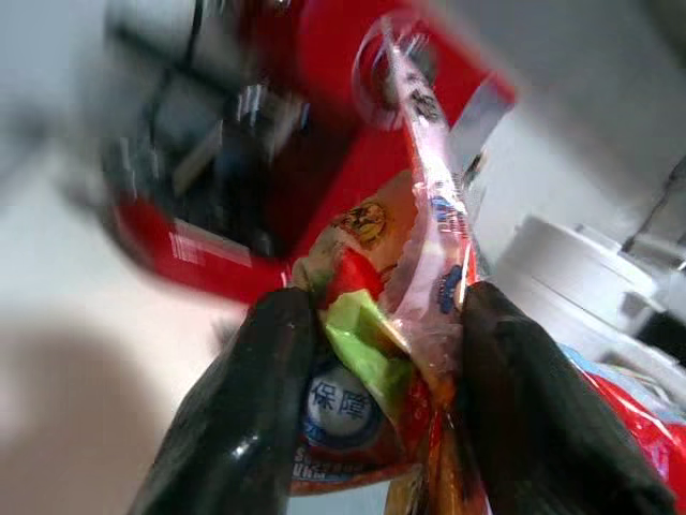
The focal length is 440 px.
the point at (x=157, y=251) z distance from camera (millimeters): 330
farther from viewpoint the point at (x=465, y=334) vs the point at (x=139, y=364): point at (x=139, y=364)
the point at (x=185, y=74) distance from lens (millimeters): 351
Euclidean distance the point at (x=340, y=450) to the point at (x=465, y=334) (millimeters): 32
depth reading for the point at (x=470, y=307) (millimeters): 81
